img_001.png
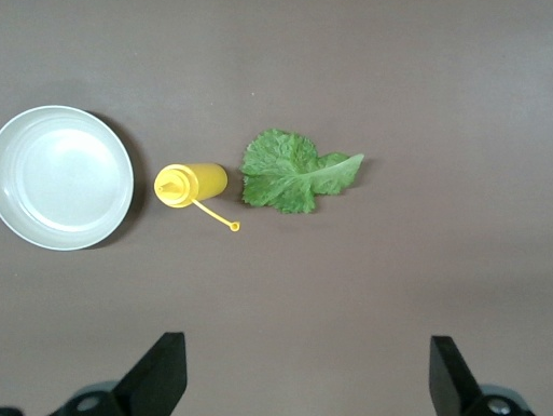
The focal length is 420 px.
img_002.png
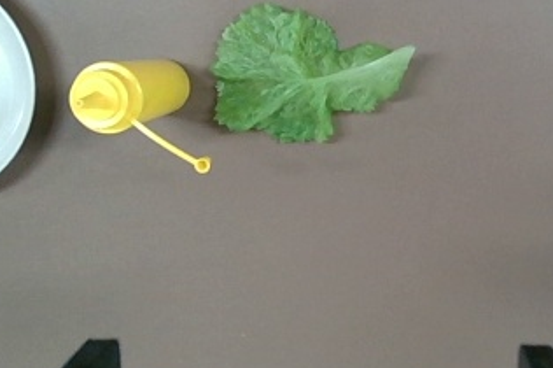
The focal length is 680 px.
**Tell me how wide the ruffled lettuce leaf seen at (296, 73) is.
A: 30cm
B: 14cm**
B: 14cm

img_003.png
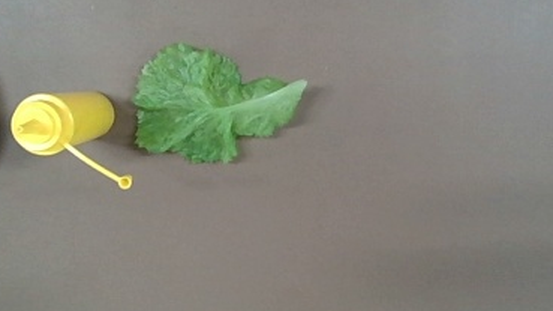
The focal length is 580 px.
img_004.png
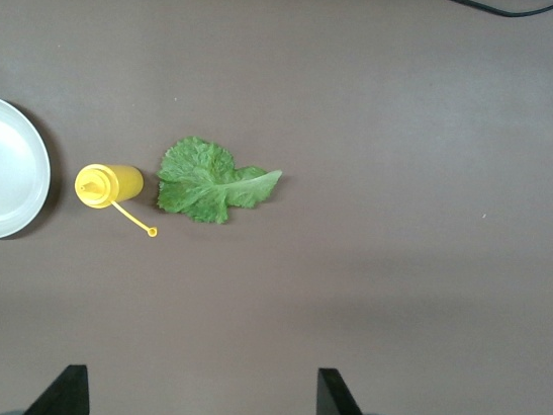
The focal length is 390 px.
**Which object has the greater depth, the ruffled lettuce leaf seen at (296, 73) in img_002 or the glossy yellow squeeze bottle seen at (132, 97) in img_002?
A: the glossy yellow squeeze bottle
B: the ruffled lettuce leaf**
B: the ruffled lettuce leaf

